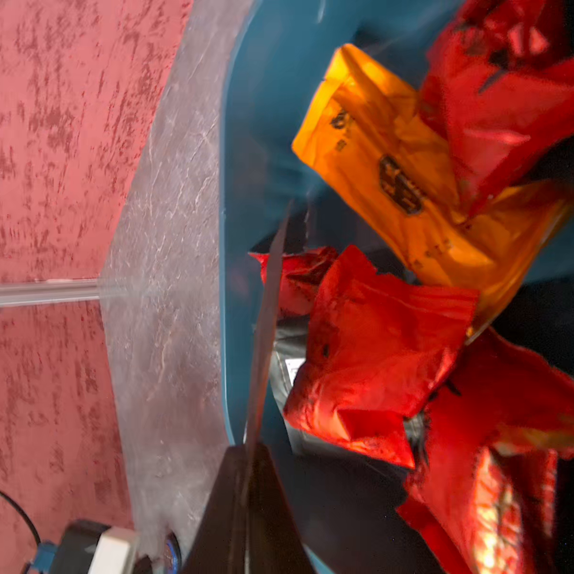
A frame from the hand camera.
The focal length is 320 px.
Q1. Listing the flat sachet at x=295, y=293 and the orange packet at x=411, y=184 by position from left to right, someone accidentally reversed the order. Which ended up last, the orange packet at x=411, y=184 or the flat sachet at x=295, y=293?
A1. the flat sachet

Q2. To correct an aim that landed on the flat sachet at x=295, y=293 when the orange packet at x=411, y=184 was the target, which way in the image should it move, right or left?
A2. right

